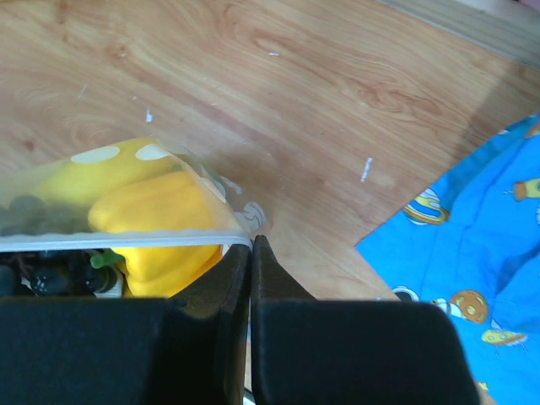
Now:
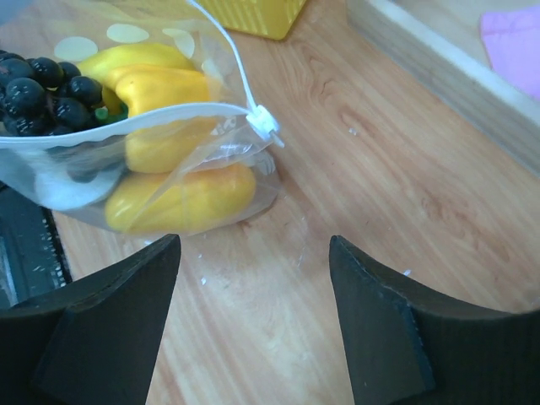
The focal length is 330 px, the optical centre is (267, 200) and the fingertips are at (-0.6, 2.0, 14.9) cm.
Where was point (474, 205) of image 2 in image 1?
[401, 78]
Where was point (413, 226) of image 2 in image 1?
[359, 119]
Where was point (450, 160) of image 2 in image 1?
[369, 44]
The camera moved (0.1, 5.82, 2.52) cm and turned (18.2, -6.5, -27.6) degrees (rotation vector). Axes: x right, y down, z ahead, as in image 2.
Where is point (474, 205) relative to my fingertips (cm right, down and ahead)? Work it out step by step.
Match in image 1: (401, 78)
Lens distortion: small
With the camera's turn undone = (401, 78) rotated by (-18.2, 6.5, 27.6) degrees = (459, 266)
Shift in y = 266 - 205 = 61 px
Pixels from centre = 266 - 200 = 66 px
Depth = (focal length * move down - pixels from centre * move ahead) / shift = (330 * 5.82 - 66 * 2.52) / 61 = (1920.6 - 166.32) / 61 = 1754.28 / 61 = 28.8 cm
Right of the camera: about 18.4 cm
Down from the camera: about 0.4 cm
From the fingertips = (right, down, depth) - fingertips = (18.4, 0.4, 28.8) - (-0.6, 2.0, 14.9) = (19.0, -1.6, 13.9) cm
Between the fingers? no
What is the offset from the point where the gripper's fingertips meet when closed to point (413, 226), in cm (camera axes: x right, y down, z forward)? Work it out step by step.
Match in image 1: (359, 119)
Lens distortion: small
With the camera's turn undone = (359, 119) rotated by (-18.2, 6.5, 27.6) degrees = (402, 283)
Shift in y = 283 - 226 = 57 px
Pixels from centre = 283 - 200 = 83 px
Depth = (focal length * move down - pixels from centre * move ahead) / shift = (330 * 5.82 - 83 * 2.52) / 57 = (1920.6 - 209.16) / 57 = 1711.44 / 57 = 30.0 cm
Right of the camera = (x - centre x) * depth / focal length = (413 - 267) * 30.0 / 330 = 13.3 cm
Down from the camera = (y - centre y) * depth / focal length = (226 - 200) * 30.0 / 330 = 2.4 cm
From the fingertips = (right, down, depth) - fingertips = (13.3, 2.4, 30.0) - (-0.6, 2.0, 14.9) = (13.9, 0.4, 15.1) cm
Between the fingers? no
